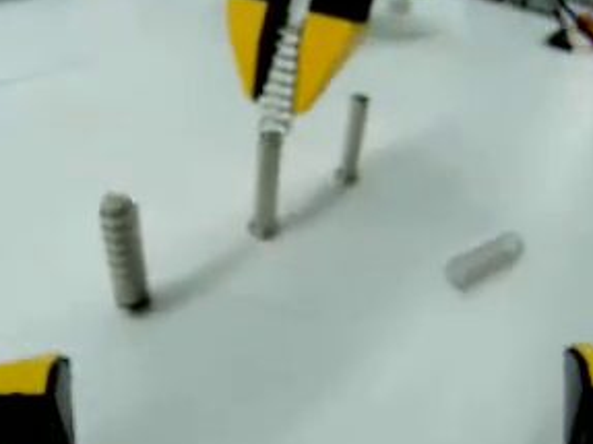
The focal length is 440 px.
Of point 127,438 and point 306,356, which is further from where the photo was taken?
point 306,356

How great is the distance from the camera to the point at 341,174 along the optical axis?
286 millimetres

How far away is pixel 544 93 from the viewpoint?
0.514m

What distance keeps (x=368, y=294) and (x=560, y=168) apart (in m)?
0.249

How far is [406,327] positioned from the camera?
0.632 ft

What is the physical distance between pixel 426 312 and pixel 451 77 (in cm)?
40.8

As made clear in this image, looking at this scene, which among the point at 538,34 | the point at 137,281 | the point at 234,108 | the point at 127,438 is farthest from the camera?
the point at 538,34

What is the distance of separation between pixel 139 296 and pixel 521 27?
4.032ft

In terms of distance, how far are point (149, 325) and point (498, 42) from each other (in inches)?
34.19

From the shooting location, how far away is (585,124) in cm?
43.6

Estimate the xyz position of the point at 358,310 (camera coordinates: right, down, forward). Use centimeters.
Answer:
(2.8, 4.1, 19.9)

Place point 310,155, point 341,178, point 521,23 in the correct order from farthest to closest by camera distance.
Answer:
point 521,23 → point 310,155 → point 341,178

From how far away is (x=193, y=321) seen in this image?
0.185 metres

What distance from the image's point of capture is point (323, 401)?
0.159 meters

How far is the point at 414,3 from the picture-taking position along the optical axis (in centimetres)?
106.0

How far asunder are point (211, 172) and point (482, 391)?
0.205 meters

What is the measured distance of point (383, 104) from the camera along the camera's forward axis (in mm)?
407

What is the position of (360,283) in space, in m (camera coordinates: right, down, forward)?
(0.031, 0.031, 0.213)

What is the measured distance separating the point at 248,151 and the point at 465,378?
209 mm

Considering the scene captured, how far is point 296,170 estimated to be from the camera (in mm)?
293

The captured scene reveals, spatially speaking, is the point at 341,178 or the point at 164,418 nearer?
the point at 164,418

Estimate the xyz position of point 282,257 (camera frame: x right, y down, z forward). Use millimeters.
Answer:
(-7, 18, 224)

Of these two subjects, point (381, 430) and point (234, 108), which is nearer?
point (381, 430)
